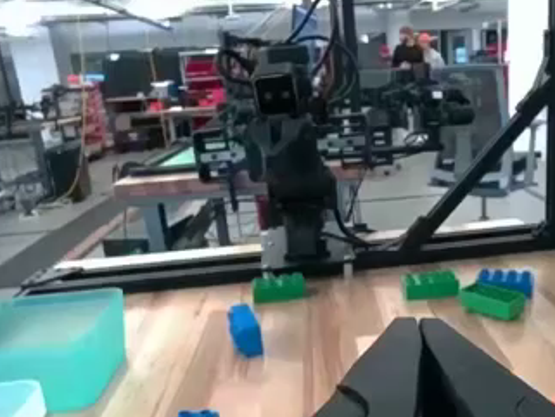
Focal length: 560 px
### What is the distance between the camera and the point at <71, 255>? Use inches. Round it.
160

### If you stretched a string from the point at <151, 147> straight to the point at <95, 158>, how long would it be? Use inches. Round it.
23

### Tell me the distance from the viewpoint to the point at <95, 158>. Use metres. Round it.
5.42

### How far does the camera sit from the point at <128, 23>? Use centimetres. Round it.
487

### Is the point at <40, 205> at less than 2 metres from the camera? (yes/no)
no

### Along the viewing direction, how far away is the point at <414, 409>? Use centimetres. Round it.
7

